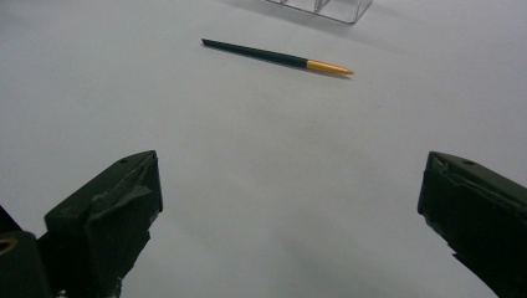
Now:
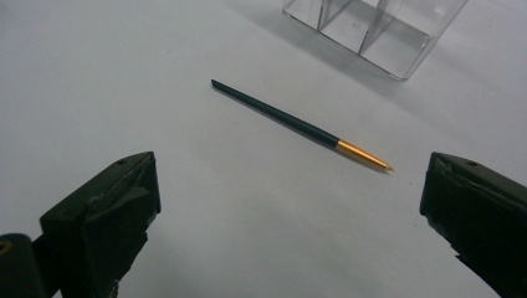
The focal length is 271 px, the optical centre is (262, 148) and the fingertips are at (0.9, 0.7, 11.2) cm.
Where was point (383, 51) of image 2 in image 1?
[333, 9]
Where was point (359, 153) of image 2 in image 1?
[325, 66]
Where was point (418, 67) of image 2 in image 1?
[361, 16]
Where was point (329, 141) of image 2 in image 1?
[300, 63]
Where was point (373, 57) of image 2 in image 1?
[326, 13]
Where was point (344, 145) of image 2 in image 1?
[312, 63]
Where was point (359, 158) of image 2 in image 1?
[325, 70]
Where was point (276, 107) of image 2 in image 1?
[254, 47]
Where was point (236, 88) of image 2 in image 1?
[222, 41]
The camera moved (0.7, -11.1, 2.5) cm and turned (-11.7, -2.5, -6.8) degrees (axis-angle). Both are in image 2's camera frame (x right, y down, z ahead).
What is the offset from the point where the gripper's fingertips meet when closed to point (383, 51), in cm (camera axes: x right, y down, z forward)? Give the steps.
Match in image 1: (333, 9)
Lens distortion: small
With the camera's turn undone = (333, 9) rotated by (11.7, 2.5, 6.8) degrees = (379, -61)
Parallax in y = -61 − 51 = -112 px
Pixels from centre = -61 − 148 = -209 px
Depth = (focal length × move down − pixels from centre × move ahead) ÷ parallax = (271 × (-11.1) − (-209) × 2.5) ÷ (-112) = (-3008.1 − (-522.5)) ÷ (-112) = -2485.6 ÷ (-112) = 22.2 cm
Right of the camera = (x − centre x) × depth ÷ focal length = (383 − 262) × 22.2 ÷ 271 = 9.9 cm
Down from the camera = (y − centre y) × depth ÷ focal length = (51 − 148) × 22.2 ÷ 271 = -7.9 cm
From the fingertips = (right, down, depth) − fingertips = (9.9, -7.9, 22.2) − (0.9, 0.7, 11.2) = (9.0, -8.6, 11.0) cm
Would the fingertips close on that exact spot? no
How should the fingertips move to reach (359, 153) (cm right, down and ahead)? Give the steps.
Match in image 1: (325, 66)
Lens distortion: small
With the camera's turn undone = (325, 66) rotated by (11.7, 2.5, 6.8) degrees = (357, 9)
Parallax in y = 9 − 153 = -144 px
Pixels from centre = 9 − 148 = -139 px
Depth = (focal length × move down − pixels from centre × move ahead) ÷ parallax = (271 × (-11.1) − (-139) × 2.5) ÷ (-144) = (-3008.1 − (-347.5)) ÷ (-144) = -2660.6 ÷ (-144) = 18.5 cm
Right of the camera = (x − centre x) × depth ÷ focal length = (359 − 262) × 18.5 ÷ 271 = 6.6 cm
Down from the camera = (y − centre y) × depth ÷ focal length = (153 − 148) × 18.5 ÷ 271 = 0.3 cm
From the fingertips = (right, down, depth) − fingertips = (6.6, 0.3, 18.5) − (0.9, 0.7, 11.2) = (5.7, -0.4, 7.3) cm
Would the fingertips close on that exact spot? no
